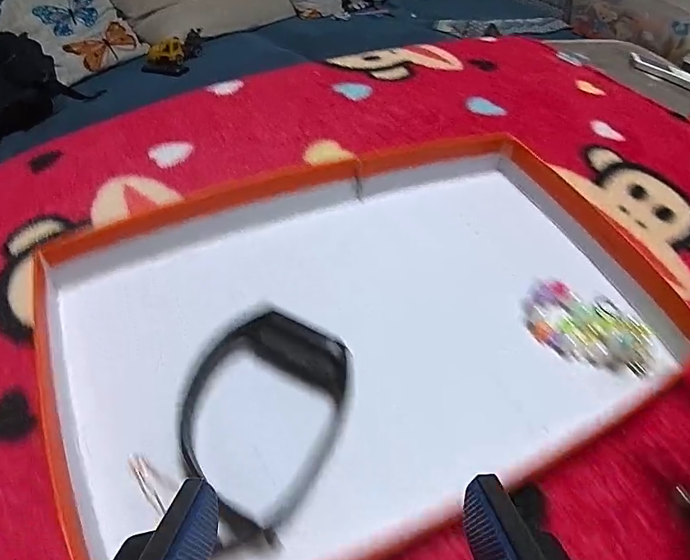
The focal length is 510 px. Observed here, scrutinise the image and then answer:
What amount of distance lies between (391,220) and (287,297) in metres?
0.082

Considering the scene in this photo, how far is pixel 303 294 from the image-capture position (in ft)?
0.805

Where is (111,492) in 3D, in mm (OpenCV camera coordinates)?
(-92, 80, 169)

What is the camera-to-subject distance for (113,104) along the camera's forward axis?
112.7 centimetres

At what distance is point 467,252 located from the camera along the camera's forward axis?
0.274 meters

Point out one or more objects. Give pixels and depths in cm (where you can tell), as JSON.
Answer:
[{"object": "key ring", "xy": [585, 329]}, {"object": "black wristband", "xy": [267, 407], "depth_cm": 20.1}]

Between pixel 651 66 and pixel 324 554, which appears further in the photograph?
pixel 651 66

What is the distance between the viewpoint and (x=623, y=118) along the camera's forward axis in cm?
42.5

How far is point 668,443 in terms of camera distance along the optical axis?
0.199 m

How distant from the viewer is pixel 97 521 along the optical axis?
0.525 feet

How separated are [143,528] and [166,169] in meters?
0.238

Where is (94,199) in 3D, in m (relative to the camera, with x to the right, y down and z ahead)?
(-0.164, -0.058, 0.304)

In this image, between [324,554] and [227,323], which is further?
[227,323]

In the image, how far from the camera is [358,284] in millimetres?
252

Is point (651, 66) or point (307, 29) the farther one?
point (307, 29)

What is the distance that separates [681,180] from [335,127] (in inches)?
11.42

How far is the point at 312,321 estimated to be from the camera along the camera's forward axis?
23.4 centimetres

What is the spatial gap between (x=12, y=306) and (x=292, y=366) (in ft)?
0.549
